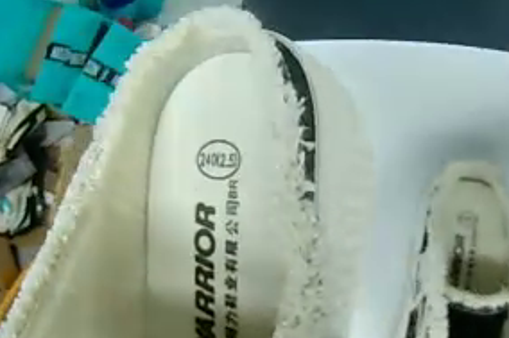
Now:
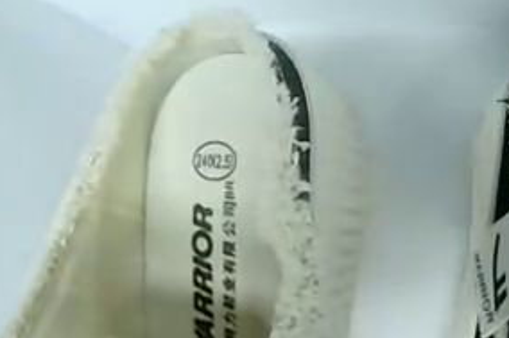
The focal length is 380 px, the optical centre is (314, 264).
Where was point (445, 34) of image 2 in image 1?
[408, 145]
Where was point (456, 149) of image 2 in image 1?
[407, 216]
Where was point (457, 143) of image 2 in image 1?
[408, 212]
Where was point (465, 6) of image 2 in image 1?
[421, 129]
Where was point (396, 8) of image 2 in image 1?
[381, 128]
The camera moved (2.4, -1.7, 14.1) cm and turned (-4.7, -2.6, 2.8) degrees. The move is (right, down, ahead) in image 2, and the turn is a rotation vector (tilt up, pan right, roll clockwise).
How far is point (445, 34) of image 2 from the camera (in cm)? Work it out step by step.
Match in image 1: (408, 145)
Lens distortion: too large to triangulate
Depth by eye ≈ 15.7 cm
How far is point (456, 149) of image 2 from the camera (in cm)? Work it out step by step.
Match in image 1: (407, 216)
Lens distortion: too large to triangulate
Depth by eye ≈ 16.0 cm
